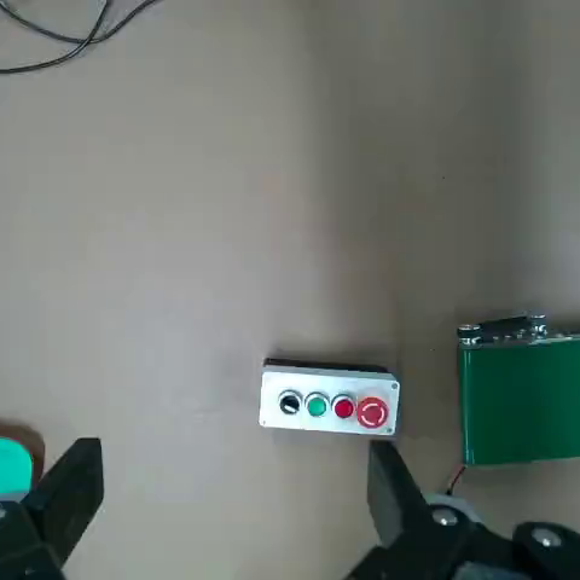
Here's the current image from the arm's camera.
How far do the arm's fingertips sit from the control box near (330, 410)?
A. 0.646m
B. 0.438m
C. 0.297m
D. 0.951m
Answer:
B. 0.438m
